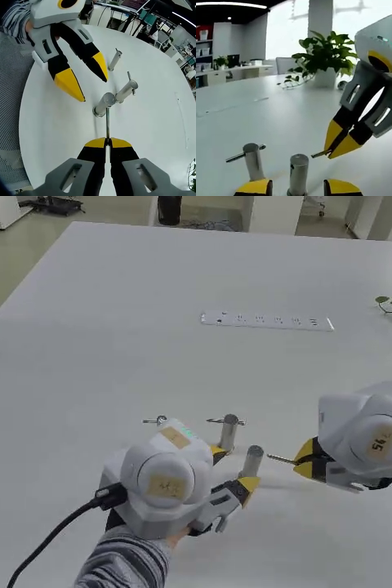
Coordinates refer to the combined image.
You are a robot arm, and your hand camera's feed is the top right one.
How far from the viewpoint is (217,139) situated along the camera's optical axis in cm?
26.6

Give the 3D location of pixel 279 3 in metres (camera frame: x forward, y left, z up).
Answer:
(3.490, 0.418, 2.909)

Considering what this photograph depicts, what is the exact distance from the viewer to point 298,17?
309.9 cm

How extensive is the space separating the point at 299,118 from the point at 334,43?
2.025 feet

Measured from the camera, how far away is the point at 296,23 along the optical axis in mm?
3194

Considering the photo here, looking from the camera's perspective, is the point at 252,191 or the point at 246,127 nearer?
the point at 252,191

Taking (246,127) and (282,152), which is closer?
(282,152)

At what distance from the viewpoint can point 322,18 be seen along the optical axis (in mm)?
2522

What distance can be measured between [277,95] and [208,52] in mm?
4629

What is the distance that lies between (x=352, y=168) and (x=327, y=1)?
311.8cm

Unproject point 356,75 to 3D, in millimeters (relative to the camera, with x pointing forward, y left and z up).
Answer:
(160, -77, 30)

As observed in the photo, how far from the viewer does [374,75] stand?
0.473ft

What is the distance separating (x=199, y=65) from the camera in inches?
148.20

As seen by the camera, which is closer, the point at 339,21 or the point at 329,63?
the point at 329,63

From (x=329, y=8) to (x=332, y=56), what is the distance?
2323mm

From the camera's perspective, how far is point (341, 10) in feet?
7.417

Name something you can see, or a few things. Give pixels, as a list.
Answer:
- thin cotter pin (320, 153)

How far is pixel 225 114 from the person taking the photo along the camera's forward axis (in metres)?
0.402
